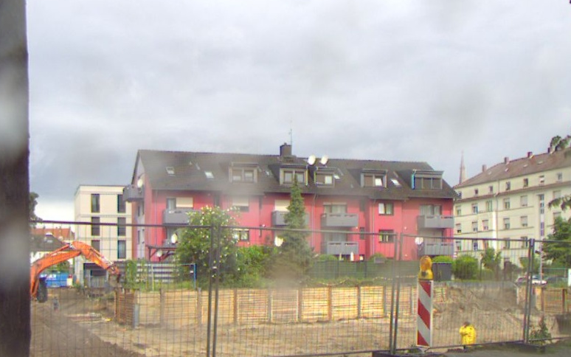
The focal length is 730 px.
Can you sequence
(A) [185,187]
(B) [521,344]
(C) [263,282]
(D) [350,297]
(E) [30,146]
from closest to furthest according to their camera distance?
(E) [30,146] → (B) [521,344] → (C) [263,282] → (D) [350,297] → (A) [185,187]

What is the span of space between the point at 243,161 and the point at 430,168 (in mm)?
21583

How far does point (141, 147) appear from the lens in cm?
7419

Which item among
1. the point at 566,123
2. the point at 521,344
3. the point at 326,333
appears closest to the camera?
the point at 521,344

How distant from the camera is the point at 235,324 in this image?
4364 cm

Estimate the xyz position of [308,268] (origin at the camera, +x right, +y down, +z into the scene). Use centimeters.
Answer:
(184, 728, 6208)

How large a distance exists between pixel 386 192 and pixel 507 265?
2555 inches

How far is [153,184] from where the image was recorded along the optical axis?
69111mm

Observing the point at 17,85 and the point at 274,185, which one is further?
the point at 274,185

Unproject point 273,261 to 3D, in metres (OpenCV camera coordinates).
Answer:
(-1.08, 6.38, 58.14)

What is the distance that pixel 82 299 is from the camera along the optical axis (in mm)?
57284

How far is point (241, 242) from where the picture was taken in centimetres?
6049

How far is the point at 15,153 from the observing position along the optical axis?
474cm

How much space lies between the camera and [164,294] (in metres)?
48.0

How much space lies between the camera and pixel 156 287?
47719 mm

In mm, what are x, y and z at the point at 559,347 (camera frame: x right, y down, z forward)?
(4775, 2904, 13444)

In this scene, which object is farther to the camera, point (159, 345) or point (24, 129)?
point (159, 345)

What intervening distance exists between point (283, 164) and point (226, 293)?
25649 millimetres

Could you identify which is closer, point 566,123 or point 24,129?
point 24,129

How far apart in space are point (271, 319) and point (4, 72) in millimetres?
46846

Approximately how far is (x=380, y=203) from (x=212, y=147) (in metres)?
18.6

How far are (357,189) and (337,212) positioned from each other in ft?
14.1

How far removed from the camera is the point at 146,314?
47.4m
